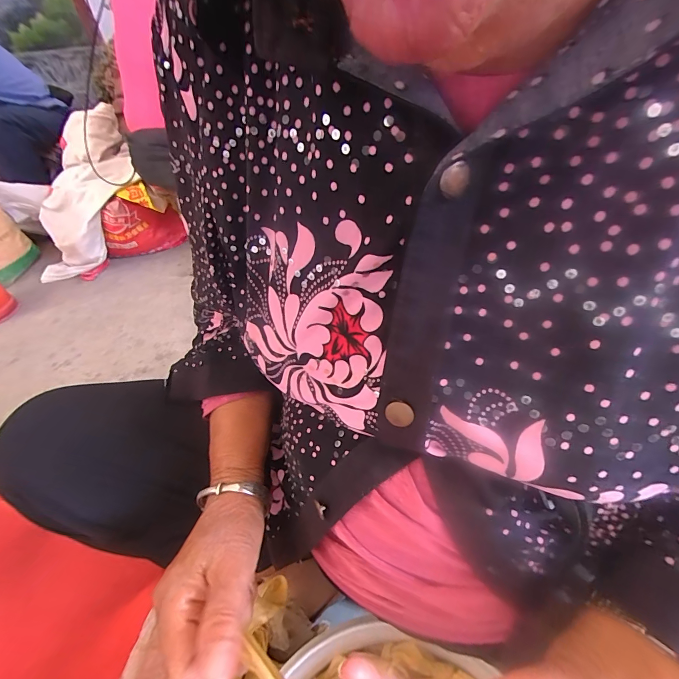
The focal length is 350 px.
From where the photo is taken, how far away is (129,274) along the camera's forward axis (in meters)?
1.27

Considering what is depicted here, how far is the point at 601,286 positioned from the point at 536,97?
0.07 metres

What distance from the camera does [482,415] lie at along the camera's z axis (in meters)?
0.15

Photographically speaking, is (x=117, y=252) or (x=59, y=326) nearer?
(x=59, y=326)

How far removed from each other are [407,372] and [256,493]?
18.0 centimetres

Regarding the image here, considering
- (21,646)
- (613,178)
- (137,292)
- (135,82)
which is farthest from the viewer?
(137,292)

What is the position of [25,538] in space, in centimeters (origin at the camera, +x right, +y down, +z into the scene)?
(-42.8, 27.1, 47.1)

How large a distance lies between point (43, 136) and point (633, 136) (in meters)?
2.25

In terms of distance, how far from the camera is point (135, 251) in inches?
52.11

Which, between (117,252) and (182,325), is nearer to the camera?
(182,325)

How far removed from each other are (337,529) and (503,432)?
13.0cm

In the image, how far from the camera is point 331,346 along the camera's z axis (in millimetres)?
178

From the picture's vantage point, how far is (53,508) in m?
0.29

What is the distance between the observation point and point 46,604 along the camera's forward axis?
457 mm

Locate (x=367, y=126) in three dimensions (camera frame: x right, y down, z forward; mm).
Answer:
(11, -81, 131)

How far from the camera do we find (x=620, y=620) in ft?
0.53

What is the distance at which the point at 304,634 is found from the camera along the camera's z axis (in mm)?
427

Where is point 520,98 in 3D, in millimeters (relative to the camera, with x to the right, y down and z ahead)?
(54, -72, 104)

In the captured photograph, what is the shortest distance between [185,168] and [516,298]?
0.22 meters

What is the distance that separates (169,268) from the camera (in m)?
1.31

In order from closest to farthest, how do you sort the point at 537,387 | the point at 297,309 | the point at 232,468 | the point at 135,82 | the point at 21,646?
the point at 537,387
the point at 297,309
the point at 232,468
the point at 21,646
the point at 135,82

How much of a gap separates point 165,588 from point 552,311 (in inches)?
10.11

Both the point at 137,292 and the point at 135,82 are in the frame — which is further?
the point at 137,292
